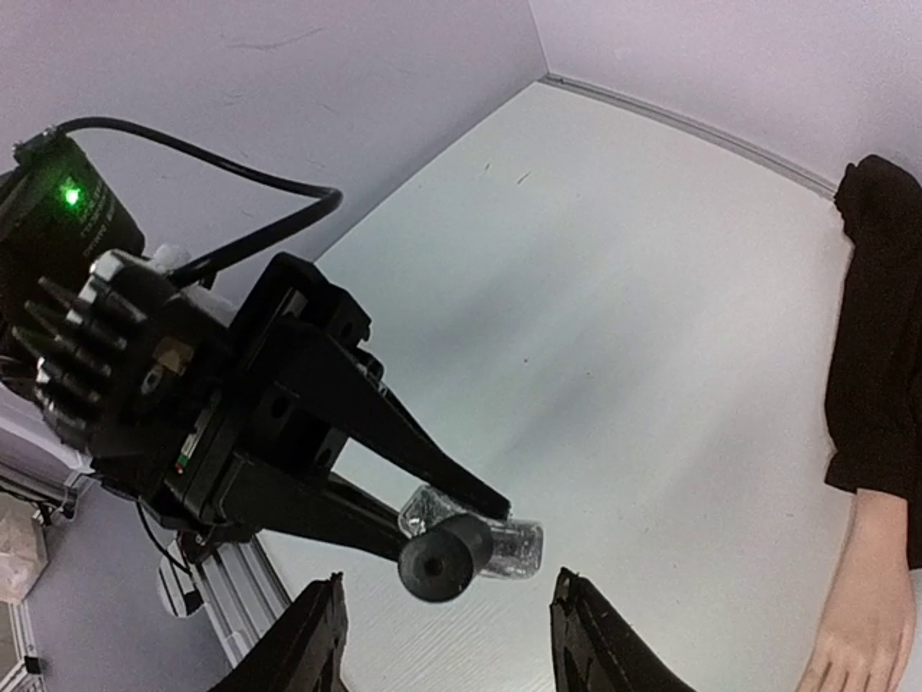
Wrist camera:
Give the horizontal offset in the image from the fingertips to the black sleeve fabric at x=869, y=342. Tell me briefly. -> It comes to 34.6 cm right.
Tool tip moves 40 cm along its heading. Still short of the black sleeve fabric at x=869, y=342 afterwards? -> No
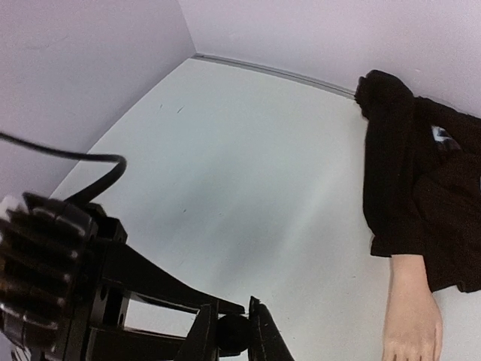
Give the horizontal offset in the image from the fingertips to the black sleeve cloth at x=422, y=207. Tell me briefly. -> It comes to 25.2 cm right.
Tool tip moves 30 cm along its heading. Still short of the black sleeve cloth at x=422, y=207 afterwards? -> No
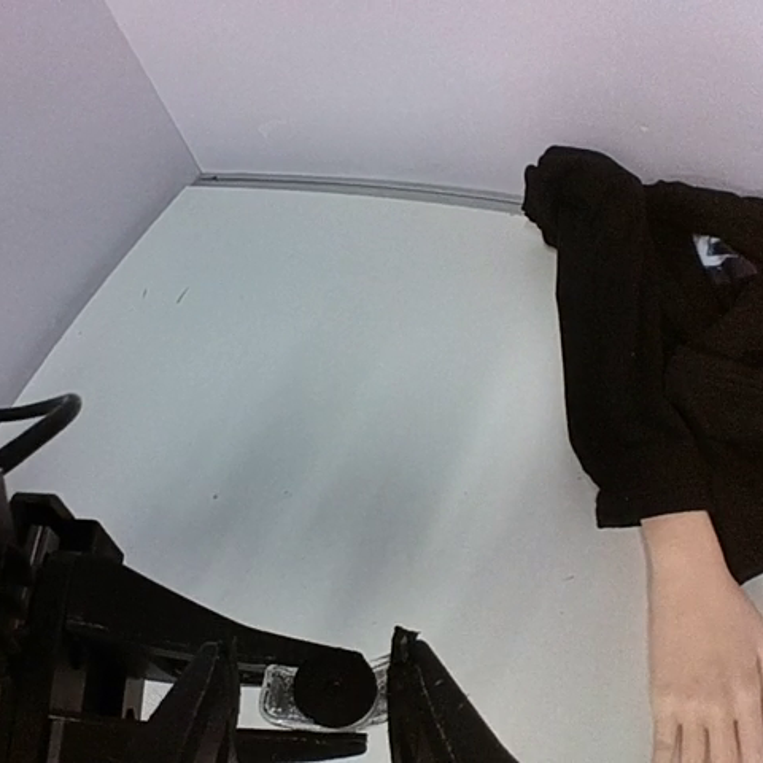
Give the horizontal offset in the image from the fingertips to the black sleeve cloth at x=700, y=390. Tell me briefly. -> It comes to 25.3 cm right.
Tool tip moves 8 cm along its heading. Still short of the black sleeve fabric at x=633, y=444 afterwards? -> Yes
